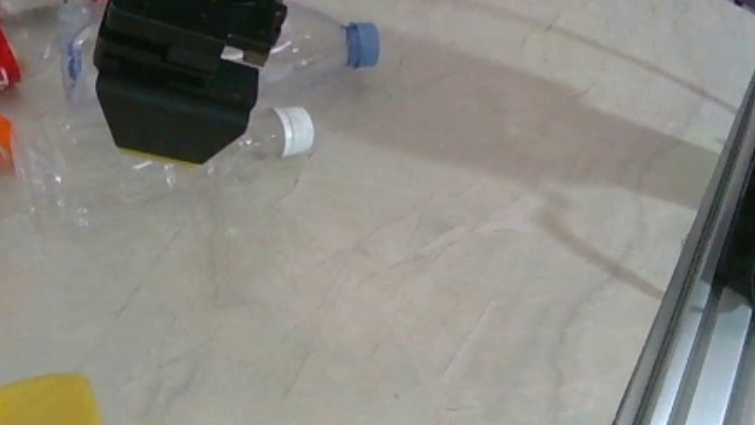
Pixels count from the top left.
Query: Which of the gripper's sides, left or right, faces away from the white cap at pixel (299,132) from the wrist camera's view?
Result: right
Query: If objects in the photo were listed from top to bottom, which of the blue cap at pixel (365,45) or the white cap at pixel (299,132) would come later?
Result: the white cap
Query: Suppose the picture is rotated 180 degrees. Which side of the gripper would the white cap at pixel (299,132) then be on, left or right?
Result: right
